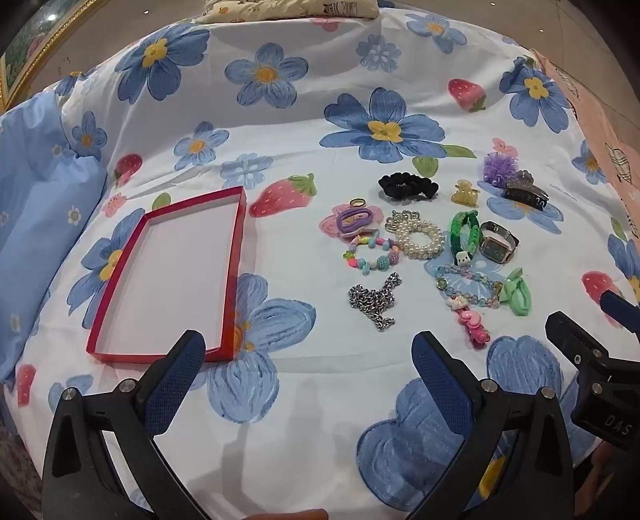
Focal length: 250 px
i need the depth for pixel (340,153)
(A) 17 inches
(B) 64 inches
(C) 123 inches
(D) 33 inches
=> A
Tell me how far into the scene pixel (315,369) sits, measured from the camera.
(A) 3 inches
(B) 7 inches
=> B
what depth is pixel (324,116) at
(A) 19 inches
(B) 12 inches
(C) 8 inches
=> A
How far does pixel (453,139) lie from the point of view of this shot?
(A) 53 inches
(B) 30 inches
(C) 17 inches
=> C
